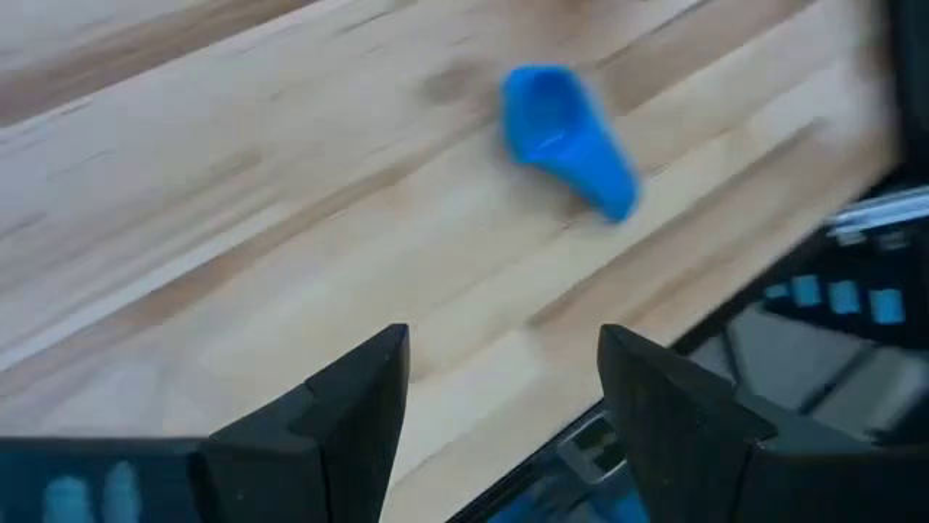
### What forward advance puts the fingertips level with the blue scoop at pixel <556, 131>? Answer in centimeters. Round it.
That'd be 20 centimeters.

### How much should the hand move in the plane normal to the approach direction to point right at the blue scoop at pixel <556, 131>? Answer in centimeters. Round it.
The gripper should go 4 centimeters to the right and 3 centimeters up.

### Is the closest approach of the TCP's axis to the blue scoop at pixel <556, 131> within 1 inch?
No.

